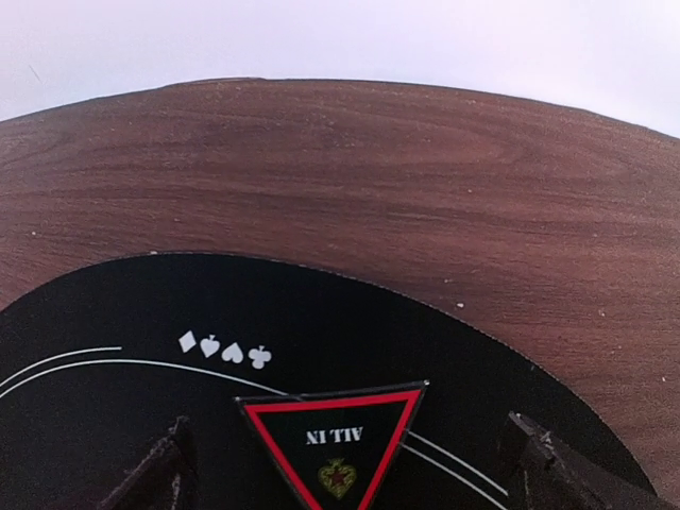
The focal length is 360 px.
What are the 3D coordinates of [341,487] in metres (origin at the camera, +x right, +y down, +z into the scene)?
(-0.001, 0.076, 0.100)

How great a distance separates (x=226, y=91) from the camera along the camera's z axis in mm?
218

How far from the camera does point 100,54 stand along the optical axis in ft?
0.69

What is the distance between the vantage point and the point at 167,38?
20.2cm

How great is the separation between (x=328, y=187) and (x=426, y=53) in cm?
11.2

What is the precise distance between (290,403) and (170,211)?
4.61 inches

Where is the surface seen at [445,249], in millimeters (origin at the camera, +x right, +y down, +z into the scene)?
(43, -1, 152)

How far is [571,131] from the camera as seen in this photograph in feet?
0.61

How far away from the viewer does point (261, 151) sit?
0.19 metres

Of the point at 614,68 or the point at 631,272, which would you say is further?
the point at 614,68

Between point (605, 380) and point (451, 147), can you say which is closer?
point (605, 380)

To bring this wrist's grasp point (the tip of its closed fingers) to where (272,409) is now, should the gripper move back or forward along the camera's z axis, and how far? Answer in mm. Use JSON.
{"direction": "forward", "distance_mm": 21}

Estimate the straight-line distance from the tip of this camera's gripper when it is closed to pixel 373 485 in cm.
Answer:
2.3

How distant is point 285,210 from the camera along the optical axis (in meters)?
0.17

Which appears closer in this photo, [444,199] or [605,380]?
[605,380]

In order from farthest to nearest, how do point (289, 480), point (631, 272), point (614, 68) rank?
point (614, 68) > point (631, 272) > point (289, 480)

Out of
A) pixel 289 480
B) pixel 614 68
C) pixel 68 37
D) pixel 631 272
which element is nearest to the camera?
pixel 289 480

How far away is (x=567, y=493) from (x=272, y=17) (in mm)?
255

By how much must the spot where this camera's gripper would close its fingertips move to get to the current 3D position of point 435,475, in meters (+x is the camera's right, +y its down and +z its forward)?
(0.030, 0.024, 0.016)

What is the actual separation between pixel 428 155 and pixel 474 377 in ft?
0.36

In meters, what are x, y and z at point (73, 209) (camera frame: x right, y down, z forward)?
(-0.169, -0.026, 0.180)

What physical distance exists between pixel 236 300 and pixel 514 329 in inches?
4.53

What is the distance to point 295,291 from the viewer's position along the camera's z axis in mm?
144

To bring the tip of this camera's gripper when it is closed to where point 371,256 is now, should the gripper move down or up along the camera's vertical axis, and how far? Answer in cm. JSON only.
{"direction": "up", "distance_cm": 5.3}

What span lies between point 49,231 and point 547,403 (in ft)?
0.92

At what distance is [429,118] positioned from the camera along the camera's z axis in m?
0.19

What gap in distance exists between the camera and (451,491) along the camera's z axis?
105 millimetres
